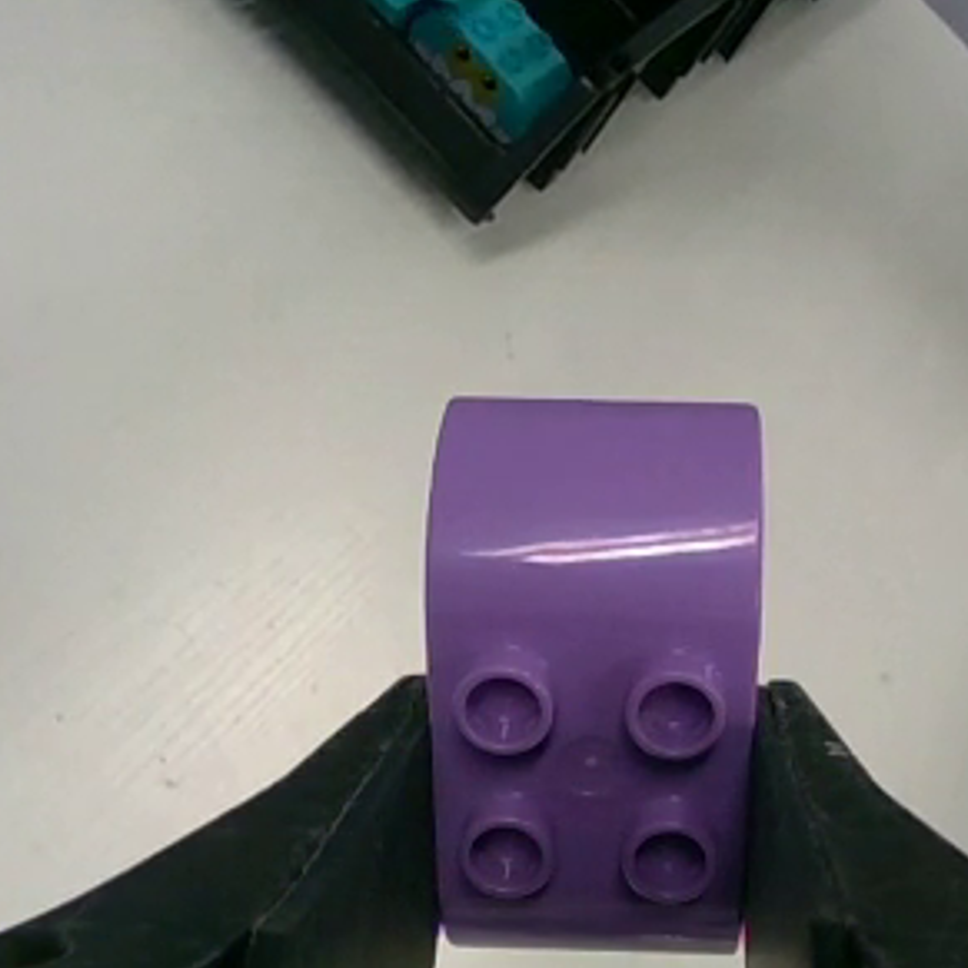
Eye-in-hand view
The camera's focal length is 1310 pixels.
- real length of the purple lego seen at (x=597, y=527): 5.3 centimetres
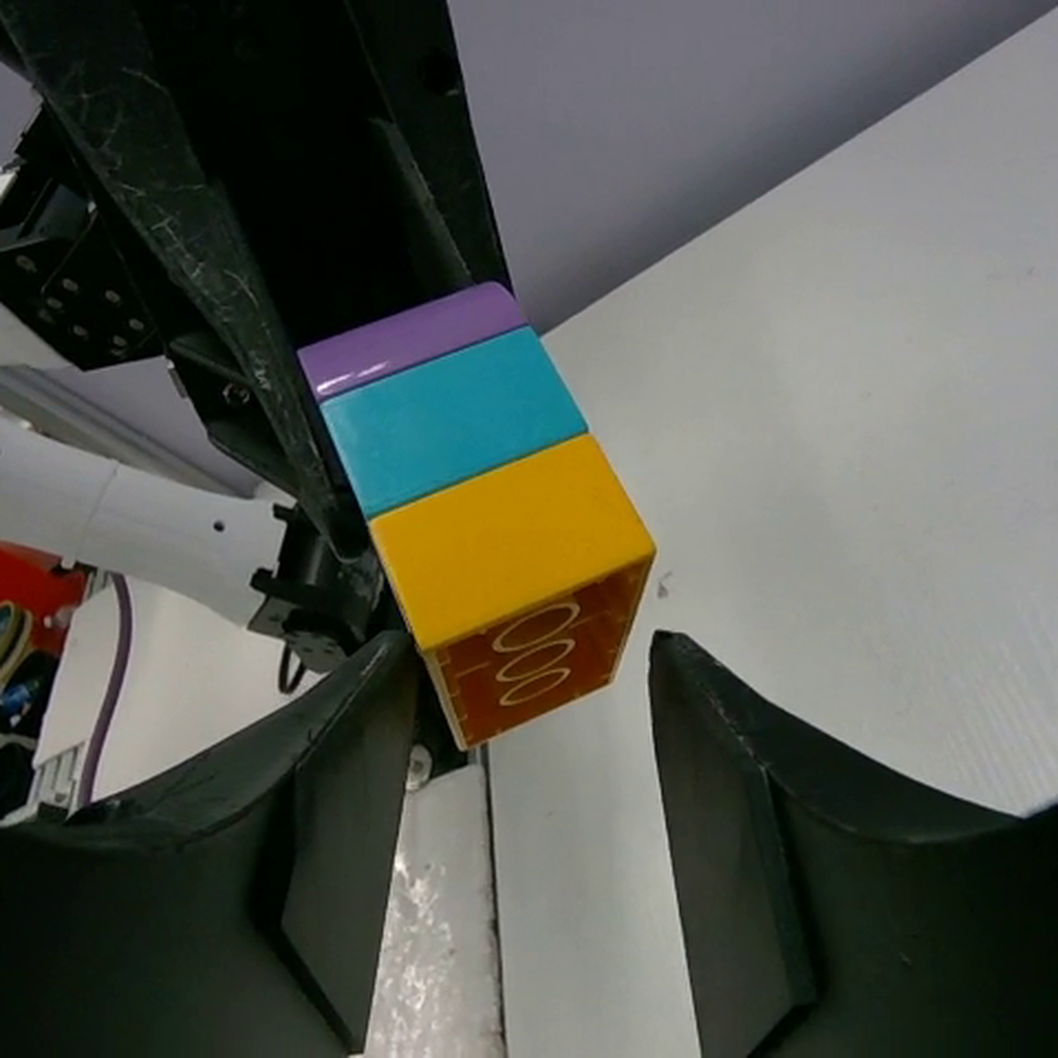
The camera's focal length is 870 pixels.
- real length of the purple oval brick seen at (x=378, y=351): 3.2 centimetres
